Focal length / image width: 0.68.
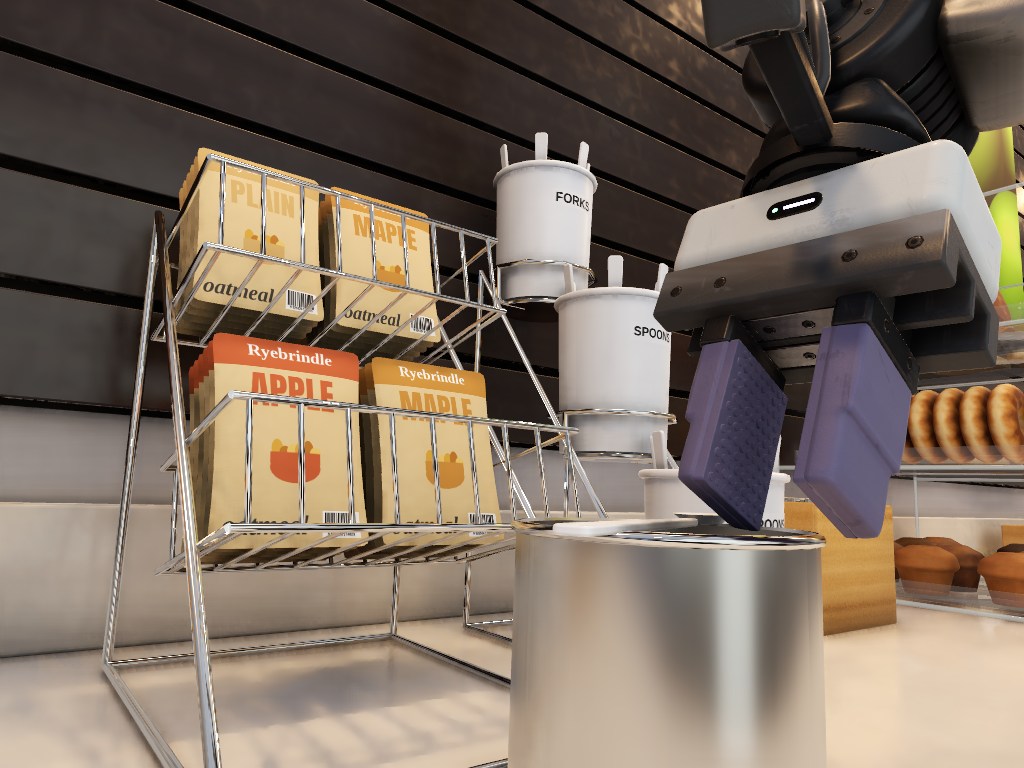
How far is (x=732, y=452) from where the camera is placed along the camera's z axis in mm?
223

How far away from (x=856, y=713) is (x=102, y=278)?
57.8 cm

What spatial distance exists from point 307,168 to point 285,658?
40.2 cm

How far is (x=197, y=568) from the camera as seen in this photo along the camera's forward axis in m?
0.302

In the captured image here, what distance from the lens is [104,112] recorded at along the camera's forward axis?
1.732 feet

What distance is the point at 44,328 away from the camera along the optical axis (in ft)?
1.615

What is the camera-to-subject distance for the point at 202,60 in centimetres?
57.5

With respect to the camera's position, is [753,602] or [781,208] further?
[781,208]

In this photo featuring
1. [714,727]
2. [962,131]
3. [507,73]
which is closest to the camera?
[714,727]

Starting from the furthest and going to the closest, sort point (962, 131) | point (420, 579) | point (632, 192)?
1. point (632, 192)
2. point (420, 579)
3. point (962, 131)

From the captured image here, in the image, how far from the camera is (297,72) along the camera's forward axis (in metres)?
0.624

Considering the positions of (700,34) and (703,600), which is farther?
(700,34)

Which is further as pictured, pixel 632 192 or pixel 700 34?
pixel 700 34

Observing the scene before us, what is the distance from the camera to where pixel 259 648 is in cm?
49.6

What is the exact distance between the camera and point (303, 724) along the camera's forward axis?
1.174 feet

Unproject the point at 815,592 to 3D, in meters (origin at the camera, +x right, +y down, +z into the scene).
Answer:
(0.093, 0.064, 0.217)

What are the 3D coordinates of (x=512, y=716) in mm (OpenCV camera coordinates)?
(0, 110, 234)

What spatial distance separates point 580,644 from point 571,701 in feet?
0.054

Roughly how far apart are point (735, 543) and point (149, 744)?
282 mm

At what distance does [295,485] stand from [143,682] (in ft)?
0.565

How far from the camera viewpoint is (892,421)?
0.210 meters

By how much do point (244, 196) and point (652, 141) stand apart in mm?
597

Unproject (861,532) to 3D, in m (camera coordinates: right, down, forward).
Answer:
(0.101, 0.043, 0.204)
